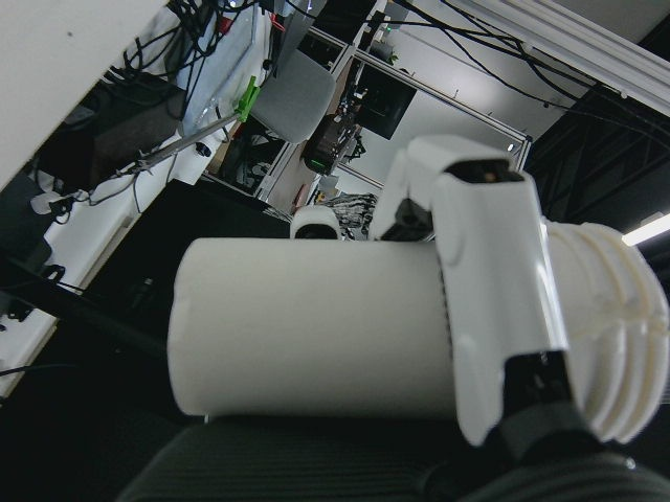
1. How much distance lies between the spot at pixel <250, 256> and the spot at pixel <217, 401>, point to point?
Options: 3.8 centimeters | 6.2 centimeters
3.8 centimeters
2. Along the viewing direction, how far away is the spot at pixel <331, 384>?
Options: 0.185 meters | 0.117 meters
0.117 meters
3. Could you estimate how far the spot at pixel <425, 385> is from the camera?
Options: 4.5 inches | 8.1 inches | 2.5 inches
4.5 inches
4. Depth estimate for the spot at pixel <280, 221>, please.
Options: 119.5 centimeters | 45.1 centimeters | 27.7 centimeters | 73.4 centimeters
73.4 centimeters
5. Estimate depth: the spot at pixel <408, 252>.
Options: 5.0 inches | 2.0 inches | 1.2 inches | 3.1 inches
5.0 inches
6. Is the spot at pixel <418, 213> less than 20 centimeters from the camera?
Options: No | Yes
Yes
